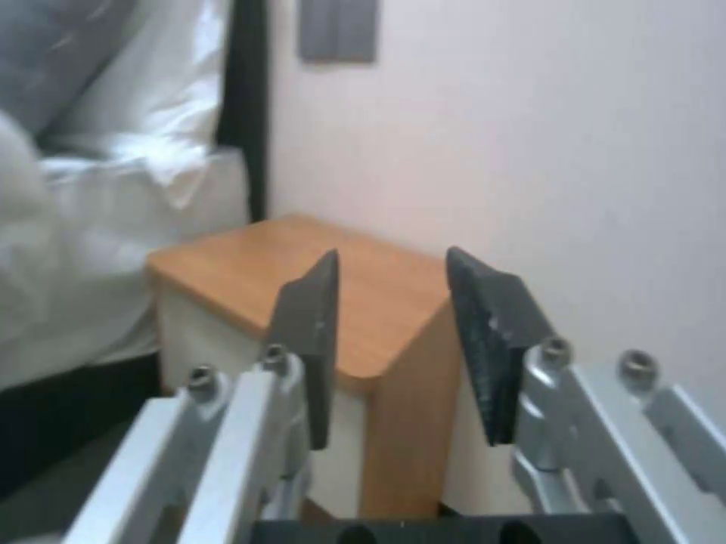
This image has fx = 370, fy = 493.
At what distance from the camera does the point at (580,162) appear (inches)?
Approximately 20.0 inches.
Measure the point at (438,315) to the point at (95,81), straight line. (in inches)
About 24.3 inches apart.
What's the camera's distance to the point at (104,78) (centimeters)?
It's 60.0 centimeters away.
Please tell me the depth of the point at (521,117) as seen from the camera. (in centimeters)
That's 53.2 centimeters.
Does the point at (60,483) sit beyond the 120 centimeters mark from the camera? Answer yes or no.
No
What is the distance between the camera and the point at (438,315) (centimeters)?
Somewhere near 50.0 centimeters.
